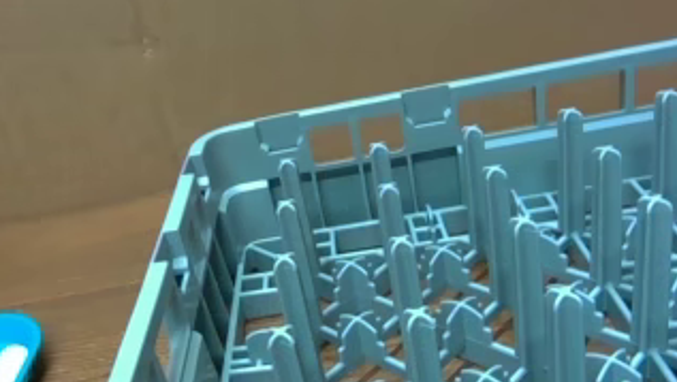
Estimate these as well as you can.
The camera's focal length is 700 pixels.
Query: Tell me if the spot at (355, 259) is nearer to the camera than 80 cm. (Y/N)
Result: Y
Query: What distance is there between the spot at (622, 71) and the spot at (569, 353), in centimetres?
Result: 22.8 cm
Query: Please compute the straight-line distance between the spot at (355, 259) and the spot at (58, 5). In centimetres, please.
Result: 33.5 cm
